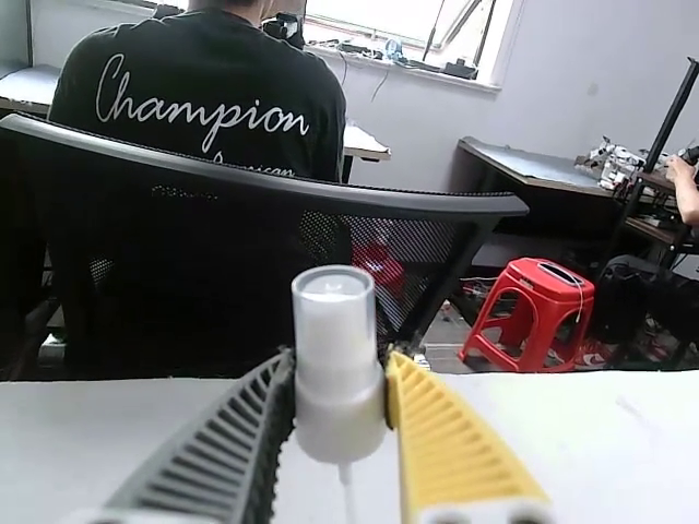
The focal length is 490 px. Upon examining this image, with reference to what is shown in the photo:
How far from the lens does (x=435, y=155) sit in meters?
2.17

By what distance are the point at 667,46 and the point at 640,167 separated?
929 mm

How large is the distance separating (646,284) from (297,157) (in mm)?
1280

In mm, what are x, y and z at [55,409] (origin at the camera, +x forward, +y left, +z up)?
(381, 225, -113)

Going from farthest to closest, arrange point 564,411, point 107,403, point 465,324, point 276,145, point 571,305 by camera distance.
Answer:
1. point 465,324
2. point 571,305
3. point 276,145
4. point 564,411
5. point 107,403

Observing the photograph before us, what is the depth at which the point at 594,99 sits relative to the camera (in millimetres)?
2200

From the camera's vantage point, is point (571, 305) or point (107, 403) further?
point (571, 305)

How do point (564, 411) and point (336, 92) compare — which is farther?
point (336, 92)

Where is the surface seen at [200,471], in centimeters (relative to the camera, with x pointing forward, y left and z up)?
(8.5, 2.5, -3.6)

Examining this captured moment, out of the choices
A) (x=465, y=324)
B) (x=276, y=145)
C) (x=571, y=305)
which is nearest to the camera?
(x=276, y=145)

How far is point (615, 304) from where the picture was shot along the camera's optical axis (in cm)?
155.1

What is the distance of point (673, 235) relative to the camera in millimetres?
1445

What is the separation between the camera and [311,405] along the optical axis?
4.68 inches

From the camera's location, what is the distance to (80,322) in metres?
0.50

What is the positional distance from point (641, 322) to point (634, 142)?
1.11 meters

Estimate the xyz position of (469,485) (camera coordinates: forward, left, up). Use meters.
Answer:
(0.083, -0.020, -0.037)

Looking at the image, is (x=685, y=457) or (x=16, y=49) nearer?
(x=685, y=457)

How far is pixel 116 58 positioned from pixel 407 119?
5.276 ft

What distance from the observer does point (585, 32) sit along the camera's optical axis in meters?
2.06

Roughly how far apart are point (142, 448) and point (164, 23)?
20.95 inches

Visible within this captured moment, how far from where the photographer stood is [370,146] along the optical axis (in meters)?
1.39

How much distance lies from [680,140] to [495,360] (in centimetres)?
133.7

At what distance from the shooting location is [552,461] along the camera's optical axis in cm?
44.0
